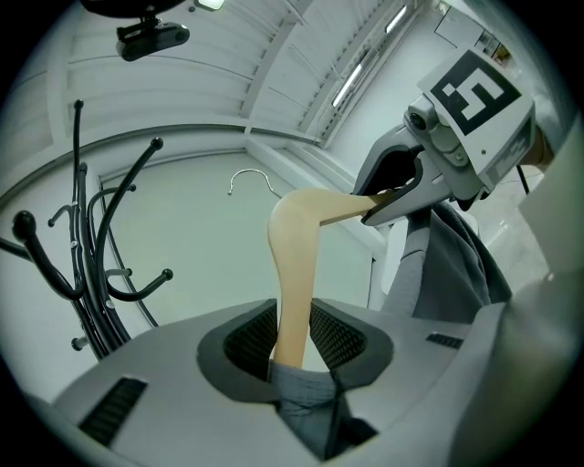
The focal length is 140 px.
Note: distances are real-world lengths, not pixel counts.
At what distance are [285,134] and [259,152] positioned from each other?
1.275 metres

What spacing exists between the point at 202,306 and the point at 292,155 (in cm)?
249.1

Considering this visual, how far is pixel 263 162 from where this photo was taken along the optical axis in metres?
1.569

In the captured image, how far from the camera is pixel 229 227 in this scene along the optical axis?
0.804 m

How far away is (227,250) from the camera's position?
709 mm

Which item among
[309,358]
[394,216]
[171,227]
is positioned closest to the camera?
[394,216]

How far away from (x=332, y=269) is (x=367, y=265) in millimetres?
521

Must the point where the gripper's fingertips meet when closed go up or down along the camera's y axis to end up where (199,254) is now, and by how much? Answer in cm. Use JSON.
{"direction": "down", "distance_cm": 6.1}

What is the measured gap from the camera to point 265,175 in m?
1.397

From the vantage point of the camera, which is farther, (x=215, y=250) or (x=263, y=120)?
(x=263, y=120)

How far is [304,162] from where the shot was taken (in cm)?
229.1

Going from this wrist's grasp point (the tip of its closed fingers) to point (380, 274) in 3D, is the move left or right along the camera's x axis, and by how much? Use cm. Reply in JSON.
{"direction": "right", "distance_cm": 88.0}

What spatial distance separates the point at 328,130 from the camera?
11.442ft

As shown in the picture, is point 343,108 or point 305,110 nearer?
point 305,110

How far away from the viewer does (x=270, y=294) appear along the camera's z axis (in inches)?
26.43

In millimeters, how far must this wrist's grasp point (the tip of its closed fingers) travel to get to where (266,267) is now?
684

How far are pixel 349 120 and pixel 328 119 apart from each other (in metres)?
0.716

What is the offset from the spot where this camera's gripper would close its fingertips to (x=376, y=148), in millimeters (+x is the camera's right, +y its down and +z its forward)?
(95, -158, 29)

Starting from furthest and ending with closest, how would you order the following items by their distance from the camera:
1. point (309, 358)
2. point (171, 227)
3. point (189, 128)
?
point (189, 128) → point (171, 227) → point (309, 358)

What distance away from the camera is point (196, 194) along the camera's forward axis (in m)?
0.829

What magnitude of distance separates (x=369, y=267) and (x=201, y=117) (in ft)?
7.346

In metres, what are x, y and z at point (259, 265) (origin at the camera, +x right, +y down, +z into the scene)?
(-0.188, 0.188, 0.744)

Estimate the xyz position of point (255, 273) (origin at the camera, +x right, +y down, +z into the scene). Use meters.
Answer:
(-0.201, 0.220, 0.708)

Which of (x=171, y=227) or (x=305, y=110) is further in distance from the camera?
(x=305, y=110)

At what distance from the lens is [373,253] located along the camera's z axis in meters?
1.454

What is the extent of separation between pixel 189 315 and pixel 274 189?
1.199 m

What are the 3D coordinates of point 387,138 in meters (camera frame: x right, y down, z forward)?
(0.111, -0.112, 0.125)
